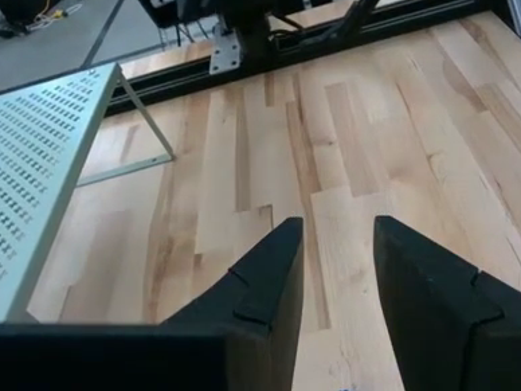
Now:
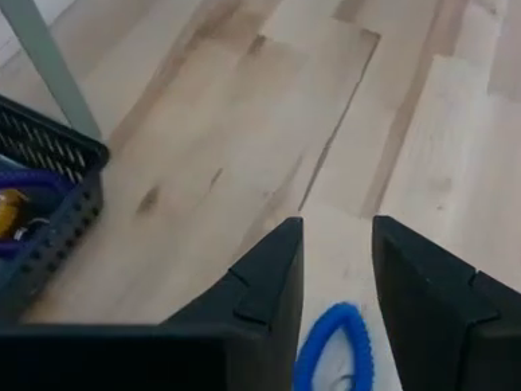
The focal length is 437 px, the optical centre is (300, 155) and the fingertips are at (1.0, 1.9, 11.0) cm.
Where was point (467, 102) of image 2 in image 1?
[345, 212]
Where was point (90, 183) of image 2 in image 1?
out of view
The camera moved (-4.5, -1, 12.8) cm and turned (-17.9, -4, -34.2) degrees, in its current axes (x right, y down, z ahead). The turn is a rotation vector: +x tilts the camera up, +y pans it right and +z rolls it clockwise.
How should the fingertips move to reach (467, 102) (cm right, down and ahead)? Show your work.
In image 1: (345, 212)
Lens distortion: small
Corrected for the turn = (345, 212) rotated by (17.9, 4, 34.2) degrees = (374, 107)
Disparity in x = 374 - 467 = -93 px
Pixels from centre = 374 - 300 = 74 px
Depth = (focal length · move right - pixels from centre · move ahead) / disparity = (437 · (-4.5) - 74 · 12.8) / (-93) = (-1966.5 - 947.2) / (-93) = -2913.7 / (-93) = 31.3 cm
Right of the camera = (x - centre x) · depth / focal length = (467 - 300) · 31.3 / 437 = 12.0 cm
Down from the camera = (y - centre y) · depth / focal length = (102 - 155) · 31.3 / 437 = -3.8 cm
From the fingertips = (right, down, depth) - fingertips = (12.0, -3.8, 31.3) - (1.0, 1.9, 11.0) = (11.0, -5.7, 20.3) cm
Between the fingers? no
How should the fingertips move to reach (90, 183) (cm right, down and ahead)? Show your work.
In image 1: out of view, so can't triangulate
Depth ≈ 21.1 cm
Right of the camera = (x - centre x) · depth / focal length = (90 - 300) · 21.1 / 437 = -10.1 cm
Down from the camera = (y - centre y) · depth / focal length = (183 - 155) · 21.1 / 437 = 1.4 cm
From the fingertips = (right, down, depth) - fingertips = (-10.1, 1.4, 21.1) - (1.0, 1.9, 11.0) = (-11.1, -0.5, 10.1) cm
Between the fingers? no
